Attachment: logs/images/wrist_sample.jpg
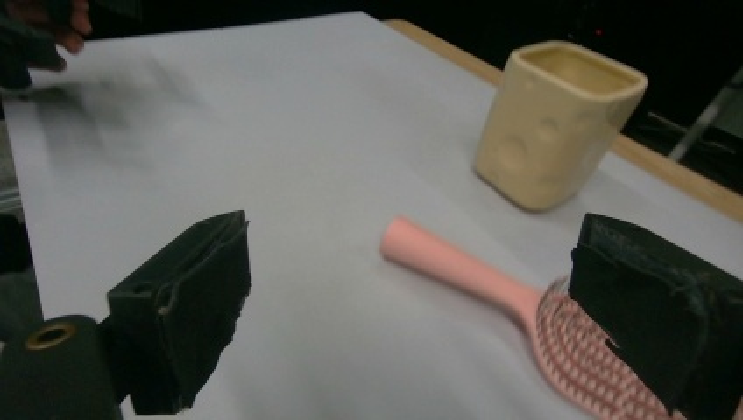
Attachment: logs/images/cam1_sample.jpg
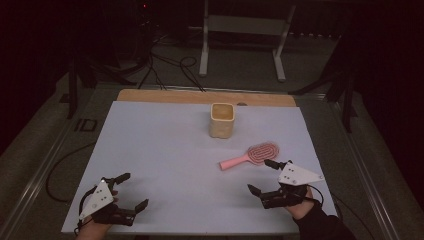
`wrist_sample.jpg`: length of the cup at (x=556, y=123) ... 0.135 meters
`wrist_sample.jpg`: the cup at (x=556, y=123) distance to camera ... 0.269 meters
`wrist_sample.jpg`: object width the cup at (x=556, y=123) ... 0.096 meters
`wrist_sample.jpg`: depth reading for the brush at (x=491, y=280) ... 0.242 meters
